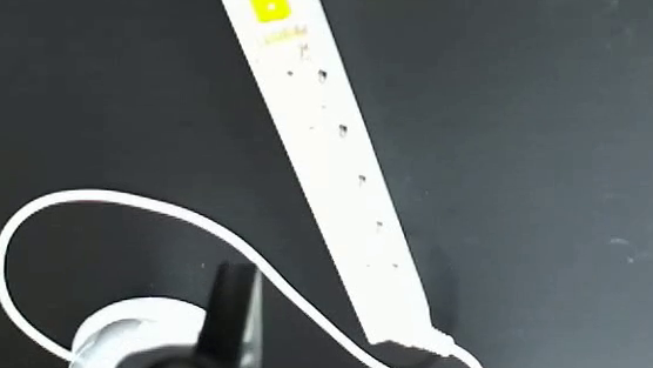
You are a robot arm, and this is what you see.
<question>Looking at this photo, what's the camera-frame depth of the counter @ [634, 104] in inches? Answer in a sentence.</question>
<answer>Its depth is about 23.1 inches.</answer>
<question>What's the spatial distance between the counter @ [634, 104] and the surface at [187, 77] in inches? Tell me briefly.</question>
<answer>Somewhere around 11.9 inches.</answer>
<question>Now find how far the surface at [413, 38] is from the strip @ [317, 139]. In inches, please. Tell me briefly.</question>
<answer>3.5 inches or so.</answer>
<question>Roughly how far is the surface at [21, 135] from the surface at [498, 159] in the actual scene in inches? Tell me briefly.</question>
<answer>Roughly 12.9 inches.</answer>
